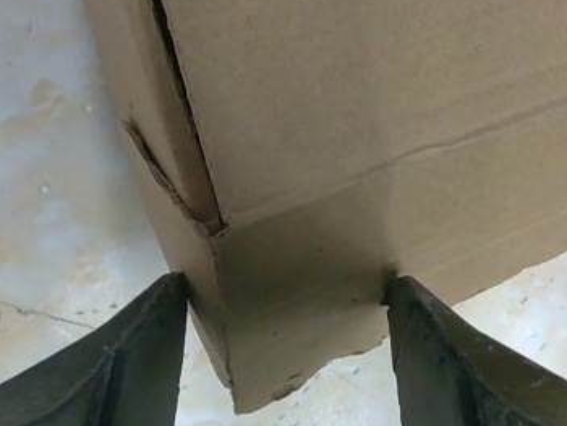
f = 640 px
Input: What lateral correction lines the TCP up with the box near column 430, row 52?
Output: right 26 millimeters
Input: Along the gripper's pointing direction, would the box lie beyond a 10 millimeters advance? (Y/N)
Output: Y
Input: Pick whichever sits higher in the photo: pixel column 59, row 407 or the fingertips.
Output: the fingertips
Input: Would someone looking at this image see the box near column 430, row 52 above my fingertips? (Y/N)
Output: Y
